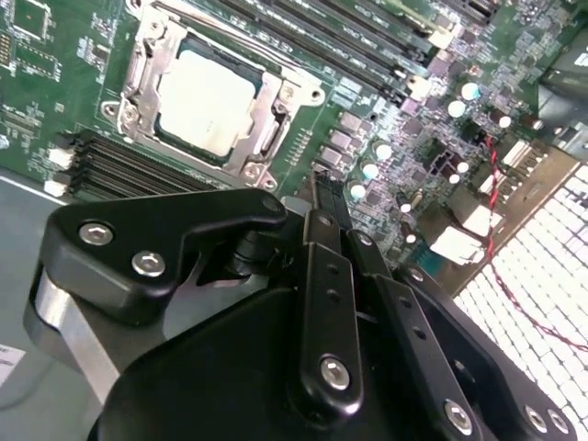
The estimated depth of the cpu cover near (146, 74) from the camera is 0.176m.
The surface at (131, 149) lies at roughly 0.201m from the camera.
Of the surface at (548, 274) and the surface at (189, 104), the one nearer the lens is the surface at (548, 274).
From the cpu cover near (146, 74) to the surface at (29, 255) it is 0.106m.
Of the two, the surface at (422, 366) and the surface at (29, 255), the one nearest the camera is the surface at (422, 366).
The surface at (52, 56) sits 0.180m from the camera.
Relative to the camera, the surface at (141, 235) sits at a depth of 0.077m.
